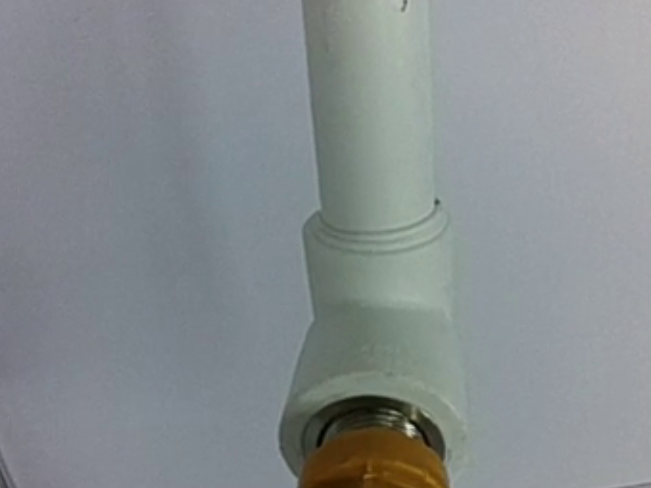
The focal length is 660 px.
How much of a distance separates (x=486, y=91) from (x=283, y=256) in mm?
205

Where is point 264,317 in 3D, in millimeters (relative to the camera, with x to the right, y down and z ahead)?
(-51, 61, 547)

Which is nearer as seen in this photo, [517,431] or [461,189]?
[461,189]

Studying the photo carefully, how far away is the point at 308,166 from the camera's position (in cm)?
50.7

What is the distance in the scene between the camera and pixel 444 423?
0.378ft

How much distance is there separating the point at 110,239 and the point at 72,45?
0.160 meters

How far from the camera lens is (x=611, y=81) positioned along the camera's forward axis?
47.6 centimetres

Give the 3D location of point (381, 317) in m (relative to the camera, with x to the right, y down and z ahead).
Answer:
(0.011, 0.015, 0.130)

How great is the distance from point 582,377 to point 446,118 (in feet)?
0.871

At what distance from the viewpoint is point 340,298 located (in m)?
0.138

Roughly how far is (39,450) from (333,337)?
58.3cm

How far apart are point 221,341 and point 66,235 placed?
0.525ft

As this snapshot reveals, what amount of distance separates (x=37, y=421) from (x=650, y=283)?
1.913 ft

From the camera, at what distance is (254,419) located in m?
0.579

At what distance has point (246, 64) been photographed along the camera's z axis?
0.484m

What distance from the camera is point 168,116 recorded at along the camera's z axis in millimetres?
497

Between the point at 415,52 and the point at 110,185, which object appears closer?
the point at 415,52

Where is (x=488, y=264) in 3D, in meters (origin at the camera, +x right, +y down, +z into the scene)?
(0.132, 0.016, 0.527)

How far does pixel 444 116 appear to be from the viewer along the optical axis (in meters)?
0.491

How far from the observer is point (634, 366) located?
55.2cm

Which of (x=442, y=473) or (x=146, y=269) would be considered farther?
(x=146, y=269)

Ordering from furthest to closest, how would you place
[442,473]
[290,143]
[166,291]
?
[166,291]
[290,143]
[442,473]

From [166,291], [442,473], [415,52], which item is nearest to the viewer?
[442,473]
